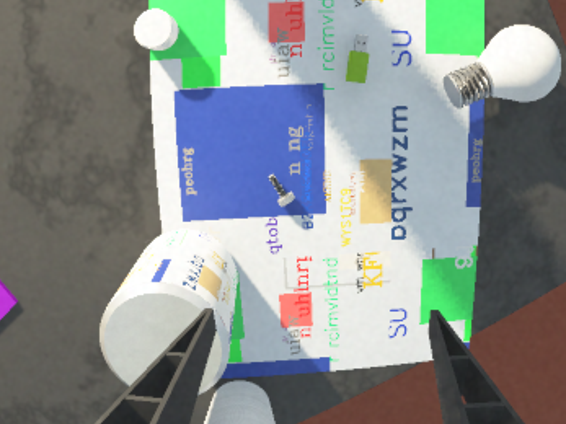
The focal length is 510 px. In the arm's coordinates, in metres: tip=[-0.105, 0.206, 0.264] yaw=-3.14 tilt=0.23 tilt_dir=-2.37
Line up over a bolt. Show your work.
Bolt: pixel (281, 191)
Going straight down, the gripper lands at: (290, 196)
Error right in the picture ≈ -0.007 m
Error up in the picture ≈ 0.003 m
Picture right, in the arm's axes = (cos(yaw), sin(yaw)) = (cos(-3.14), sin(-3.14)) = (-1.000, -0.002)
Picture up, in the arm's axes = (-sin(yaw), cos(yaw)) = (0.002, -1.000)
Move = error right * picture right + error up * picture up = -0.007 * (-1.000, -0.002) + 0.003 * (0.002, -1.000) = (0.007, -0.003) m
New position = tip + move = (-0.105, 0.206) + (0.007, -0.003) = (-0.098, 0.203) m
Length of the move = sqrt(0.007^2 + (-0.003)^2) = 0.008 m
Lined up already (within 0.02 m)? 0.008 < 0.02, so yes
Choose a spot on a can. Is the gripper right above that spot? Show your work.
Can: pixel (170, 304)
Going straight down, the gripper lands at: (290, 196)
Error right in the picture ≈ -0.069 m
Error up in the picture ≈ -0.033 m
Picture right, in the arm's axes = (cos(yaw), sin(yaw)) = (cos(-3.14), sin(-3.14)) = (-1.000, -0.002)
Picture up, in the arm's axes = (-sin(yaw), cos(yaw)) = (0.002, -1.000)
Move = error right * picture right + error up * picture up = -0.069 * (-1.000, -0.002) + (-0.033) * (0.002, -1.000) = (0.069, 0.033) m
New position = tip + move = (-0.105, 0.206) + (0.069, 0.033) = (-0.036, 0.239) m
Length of the move = sqrt(0.069^2 + 0.033^2) = 0.076 m
Lined up (within 0.02 m)? 0.076 >= 0.02, so no
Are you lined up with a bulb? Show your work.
Bulb: pixel (508, 69)
Going straight down, the gripper lands at: (290, 196)
Error right in the picture ≈ 0.139 m
Error up in the picture ≈ 0.089 m
Picture right, in the arm's axes = (cos(yaw), sin(yaw)) = (cos(-3.14), sin(-3.14)) = (-1.000, -0.002)
Picture up, in the arm's axes = (-sin(yaw), cos(yaw)) = (0.002, -1.000)
Move = error right * picture right + error up * picture up = 0.139 * (-1.000, -0.002) + 0.089 * (0.002, -1.000) = (-0.139, -0.089) m
New position = tip + move = (-0.105, 0.206) + (-0.139, -0.089) = (-0.244, 0.117) m
Length of the move = sqrt((-0.139)^2 + (-0.089)^2) = 0.165 m
Lined up (within 0.02 m)? 0.165 >= 0.02, so no
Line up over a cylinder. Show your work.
Cylinder: pixel (155, 30)
Going straight down, the gripper lands at: (290, 196)
Error right in the picture ≈ -0.086 m
Error up in the picture ≈ 0.115 m
Picture right, in the arm's axes = (cos(yaw), sin(yaw)) = (cos(-3.14), sin(-3.14)) = (-1.000, -0.002)
Picture up, in the arm's axes = (-sin(yaw), cos(yaw)) = (0.002, -1.000)
Move = error right * picture right + error up * picture up = -0.086 * (-1.000, -0.002) + 0.115 * (0.002, -1.000) = (0.086, -0.115) m
New position = tip + move = (-0.105, 0.206) + (0.086, -0.115) = (-0.019, 0.091) m
Length of the move = sqrt(0.086^2 + (-0.115)^2) = 0.144 m
Lined up already (within 0.02 m)? 0.144 >= 0.02, so no
